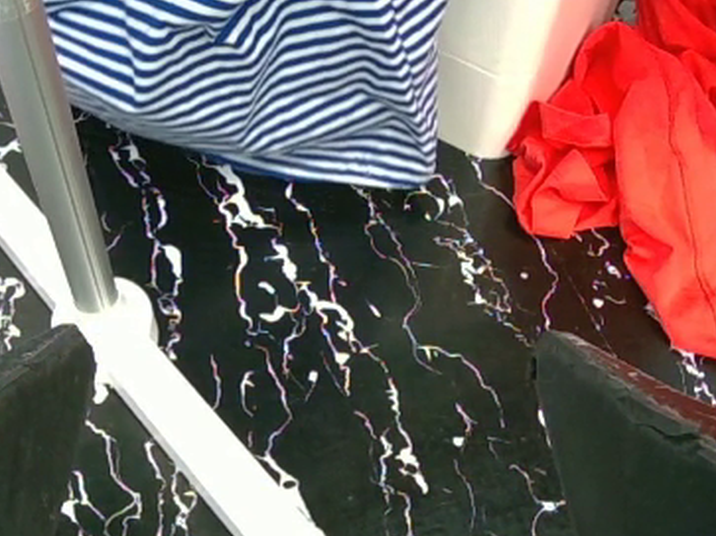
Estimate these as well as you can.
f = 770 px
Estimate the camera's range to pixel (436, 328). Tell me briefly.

Pixel (436, 328) has a depth from the camera of 18.8 inches.

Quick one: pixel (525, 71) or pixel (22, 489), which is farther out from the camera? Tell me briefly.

For pixel (22, 489) versus pixel (525, 71), the deeper object is pixel (525, 71).

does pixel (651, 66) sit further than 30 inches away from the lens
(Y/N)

N

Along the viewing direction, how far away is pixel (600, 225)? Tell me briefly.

Pixel (600, 225) has a depth from the camera of 20.8 inches.

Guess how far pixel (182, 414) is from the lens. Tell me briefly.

The camera is separated from pixel (182, 414) by 16.1 inches.

